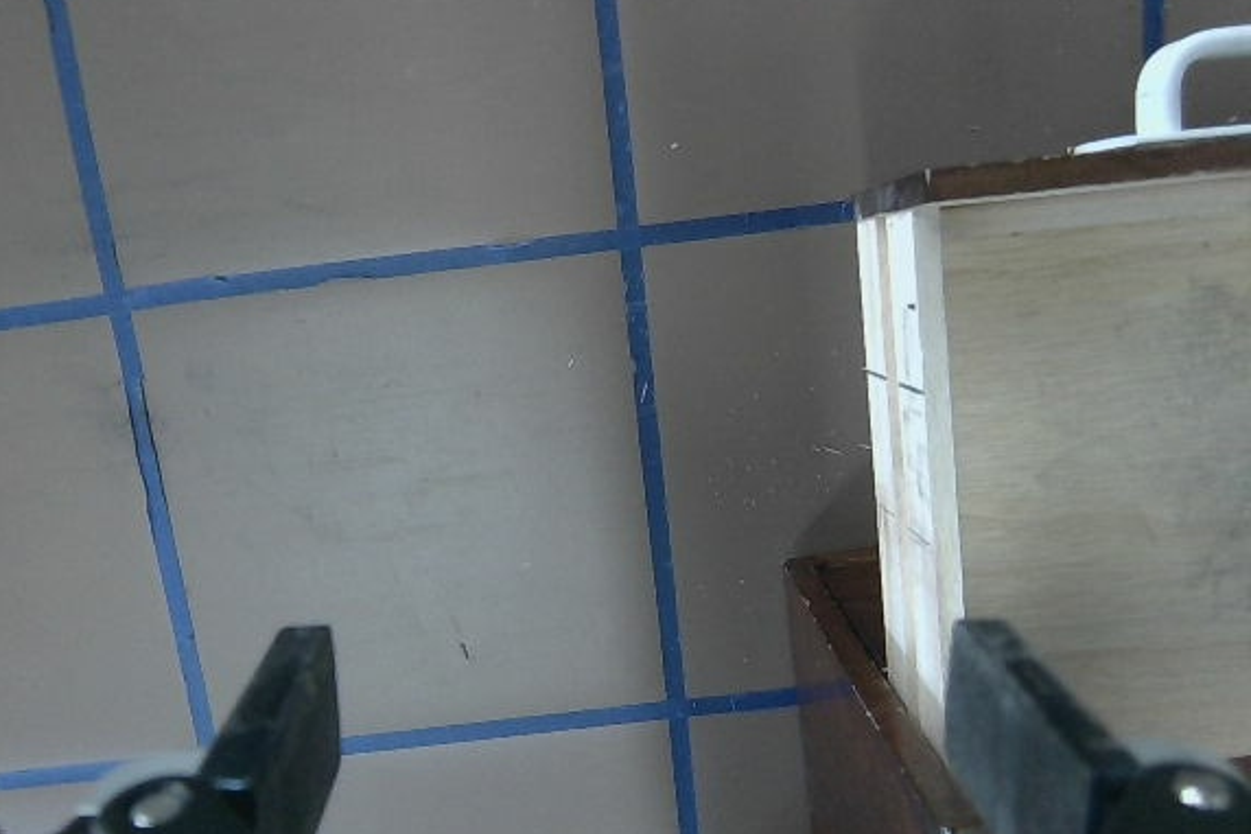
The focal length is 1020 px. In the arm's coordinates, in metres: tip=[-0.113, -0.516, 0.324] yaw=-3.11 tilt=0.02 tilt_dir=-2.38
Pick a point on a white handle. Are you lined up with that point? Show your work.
White handle: at (1155, 112)
Where the gripper would land: (597, 335)
Offset right in the picture ≈ 0.171 m
Offset up in the picture ≈ 0.088 m
Picture right, in the arm's axes = (cos(yaw), sin(yaw)) = (cos(-3.11), sin(-3.11)) = (-1.000, -0.032)
Picture up, in the arm's axes = (-sin(yaw), cos(yaw)) = (0.032, -1.000)
Move = offset right × picture right + offset up × picture up = 0.171 × (-1.000, -0.032) + 0.088 × (0.032, -1.000) = (-0.168, -0.093) m
Goal = tip + move = (-0.113, -0.516) + (-0.168, -0.093) = (-0.281, -0.609) m
Distance to move = √((-0.168)² + (-0.093)²) = 0.192 m
Lined up (within 0.02 m)? 0.192 ≥ 0.02, so no
